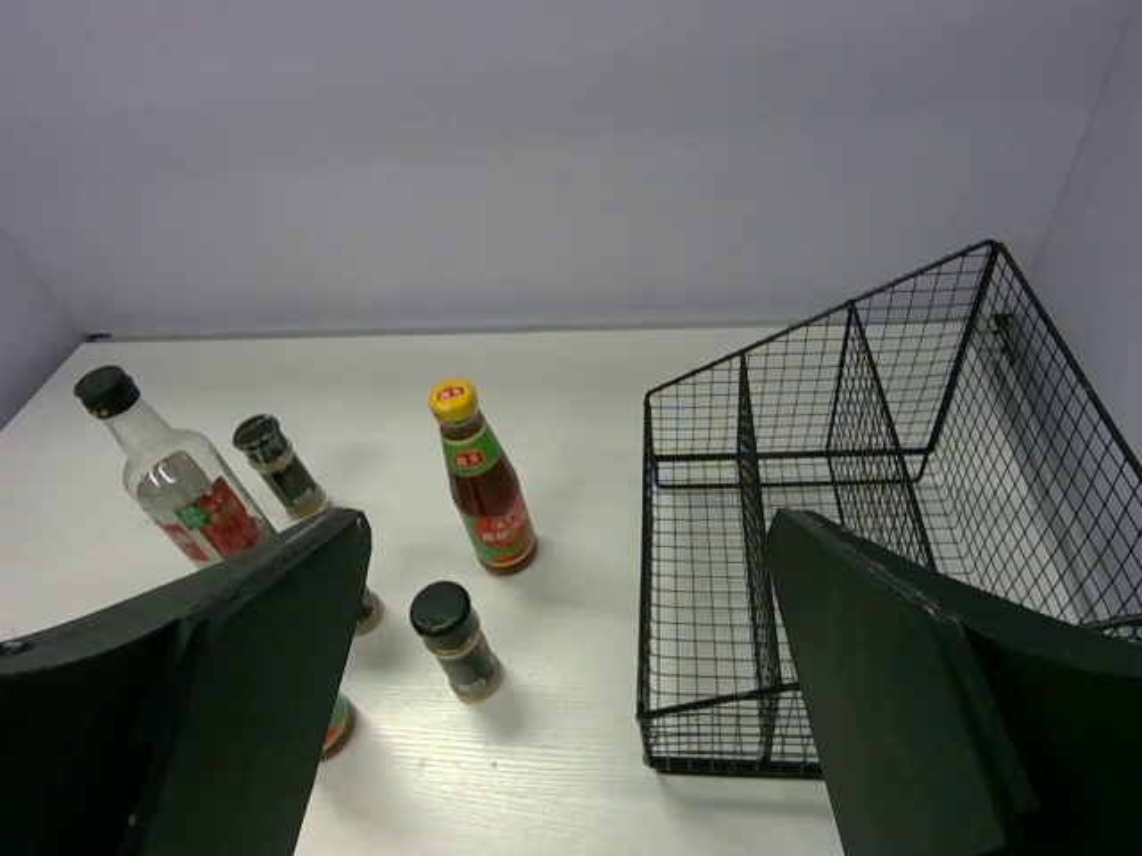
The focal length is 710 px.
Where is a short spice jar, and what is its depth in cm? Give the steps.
Pixel: (441, 614)
Endpoints: (431, 654), (480, 631)
Size in pixels = √((480 - 431)² + (654 - 631)²) = 54 px
Real size ≈ 3.4 cm
Depth = focal length × real size / size in pixels = 710 × 3.4 / 54 = 44.7 cm
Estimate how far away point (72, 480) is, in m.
0.751
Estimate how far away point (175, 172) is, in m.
0.775
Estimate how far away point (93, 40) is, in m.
0.682
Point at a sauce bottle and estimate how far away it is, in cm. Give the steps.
Pixel: (482, 473)
Endpoints: (450, 486), (511, 466)
Size in pixels = √((511 - 450)² + (486 - 466)²) = 64 px
Real size ≈ 4.7 cm
Depth = focal length × real size / size in pixels = 710 × 4.7 / 64 = 52.1 cm
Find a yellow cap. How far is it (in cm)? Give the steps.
Pixel: (454, 402)
Endpoints: (429, 400), (477, 400)
Size in pixels = 477 - 429 = 48 px
Real size ≈ 3.2 cm
Depth = focal length × real size / size in pixels = 710 × 3.2 / 48 = 47.3 cm
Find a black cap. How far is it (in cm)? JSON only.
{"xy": [104, 391], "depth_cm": 43.5}
